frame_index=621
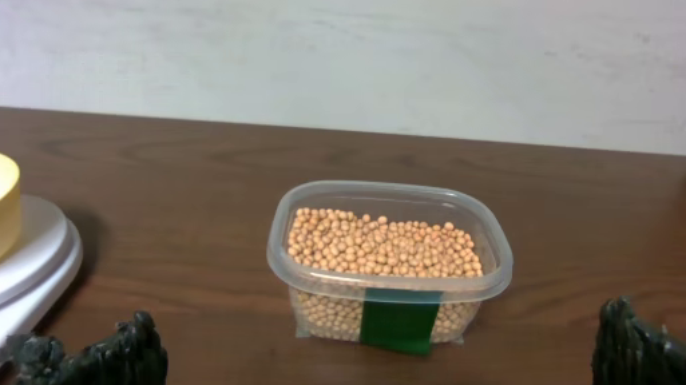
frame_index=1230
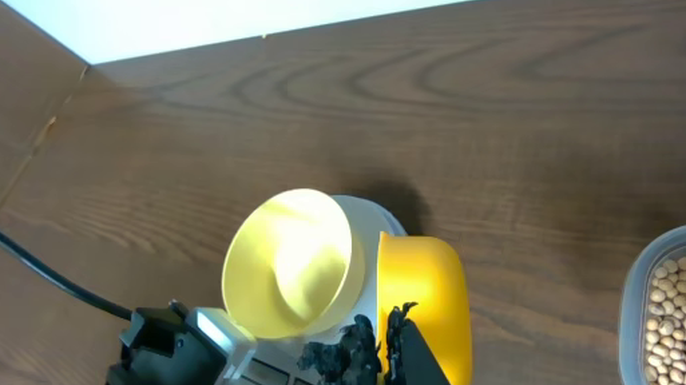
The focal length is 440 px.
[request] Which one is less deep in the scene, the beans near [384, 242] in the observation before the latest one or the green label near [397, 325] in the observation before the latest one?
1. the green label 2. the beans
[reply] 1
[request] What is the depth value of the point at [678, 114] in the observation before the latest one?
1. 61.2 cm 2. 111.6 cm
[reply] 1
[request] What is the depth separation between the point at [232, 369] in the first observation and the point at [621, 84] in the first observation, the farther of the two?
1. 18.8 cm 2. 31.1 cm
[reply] 2
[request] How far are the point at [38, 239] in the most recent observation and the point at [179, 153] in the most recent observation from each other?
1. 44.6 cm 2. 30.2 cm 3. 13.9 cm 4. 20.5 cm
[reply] 2
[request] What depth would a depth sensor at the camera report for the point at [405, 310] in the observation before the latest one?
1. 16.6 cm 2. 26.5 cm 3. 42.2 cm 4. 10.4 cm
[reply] 2
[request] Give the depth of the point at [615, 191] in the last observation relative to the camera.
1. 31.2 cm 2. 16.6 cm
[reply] 1
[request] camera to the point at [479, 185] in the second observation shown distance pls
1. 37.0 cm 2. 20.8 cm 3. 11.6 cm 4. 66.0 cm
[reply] 1
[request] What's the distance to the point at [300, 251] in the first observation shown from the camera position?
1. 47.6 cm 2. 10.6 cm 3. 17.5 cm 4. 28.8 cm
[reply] 4
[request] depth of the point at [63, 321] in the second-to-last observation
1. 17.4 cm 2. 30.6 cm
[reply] 2
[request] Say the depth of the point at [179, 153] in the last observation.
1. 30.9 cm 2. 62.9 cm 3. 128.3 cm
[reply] 2
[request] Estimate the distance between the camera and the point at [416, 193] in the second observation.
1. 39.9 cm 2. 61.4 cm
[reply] 1
